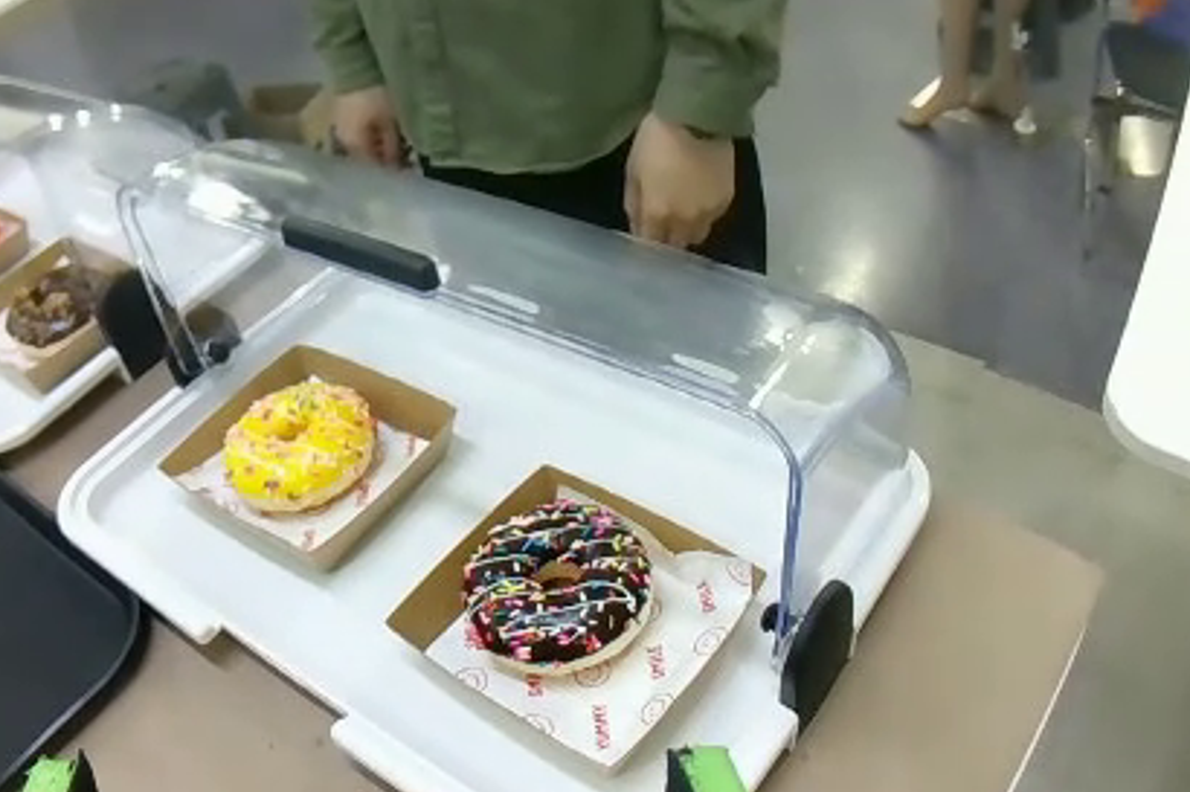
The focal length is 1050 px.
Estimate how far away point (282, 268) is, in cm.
81.6
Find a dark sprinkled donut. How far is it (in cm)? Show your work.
Position in the image: (558, 581)
Edge pixels: (467, 615), (646, 555)
Span in pixels = √((646 − 467)² + (615 − 555)²) = 189 px
Real span ≈ 9.2 cm
Distance = focal length × real span ÷ span in pixels = 1050 × 9.2 ÷ 189 = 51.1 cm
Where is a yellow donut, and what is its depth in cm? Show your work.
Position in the image: (303, 445)
Edge pixels: (234, 481), (369, 413)
Span in pixels = √((369 − 234)² + (481 − 413)²) = 151 px
Real span ≈ 9.0 cm
Distance = focal length × real span ÷ span in pixels = 1050 × 9.0 ÷ 151 = 62.6 cm
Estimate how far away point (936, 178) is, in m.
2.195
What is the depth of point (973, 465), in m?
1.508
